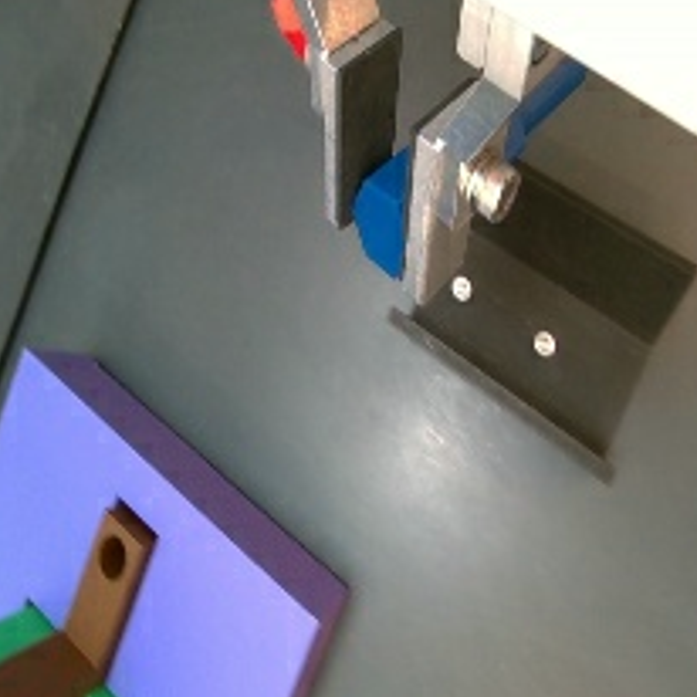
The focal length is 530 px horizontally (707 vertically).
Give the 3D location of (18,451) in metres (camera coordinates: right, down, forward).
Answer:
(-0.209, 0.049, 0.338)

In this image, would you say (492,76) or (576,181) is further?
(576,181)

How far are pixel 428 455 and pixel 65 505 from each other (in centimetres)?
22.1

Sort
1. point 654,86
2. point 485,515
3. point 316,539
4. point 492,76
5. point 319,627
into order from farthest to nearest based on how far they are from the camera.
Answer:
point 316,539, point 485,515, point 319,627, point 492,76, point 654,86

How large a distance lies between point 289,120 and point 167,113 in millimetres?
97

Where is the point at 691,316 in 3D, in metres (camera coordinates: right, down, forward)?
(0.180, -0.013, 0.272)

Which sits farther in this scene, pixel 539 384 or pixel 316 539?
pixel 316 539

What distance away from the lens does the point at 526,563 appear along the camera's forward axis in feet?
0.956

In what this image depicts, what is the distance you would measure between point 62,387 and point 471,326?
25.0 cm

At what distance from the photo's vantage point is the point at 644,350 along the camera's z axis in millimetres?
272

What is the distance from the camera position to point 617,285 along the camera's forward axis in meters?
0.264

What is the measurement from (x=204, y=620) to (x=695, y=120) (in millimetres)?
290

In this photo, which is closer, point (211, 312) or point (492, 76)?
point (492, 76)

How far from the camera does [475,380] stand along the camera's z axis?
257 mm

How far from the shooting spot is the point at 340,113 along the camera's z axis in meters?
0.131

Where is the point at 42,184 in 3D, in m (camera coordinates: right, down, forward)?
(-0.226, -0.091, 0.392)

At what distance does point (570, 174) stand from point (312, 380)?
0.580 feet

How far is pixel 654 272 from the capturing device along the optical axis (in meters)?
0.249

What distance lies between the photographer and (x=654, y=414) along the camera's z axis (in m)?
0.275

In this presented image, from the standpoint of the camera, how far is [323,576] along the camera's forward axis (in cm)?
31.2

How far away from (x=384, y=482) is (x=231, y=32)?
9.96 inches

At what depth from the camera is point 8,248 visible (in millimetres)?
393

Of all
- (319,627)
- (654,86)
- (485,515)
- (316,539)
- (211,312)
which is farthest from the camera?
(211,312)
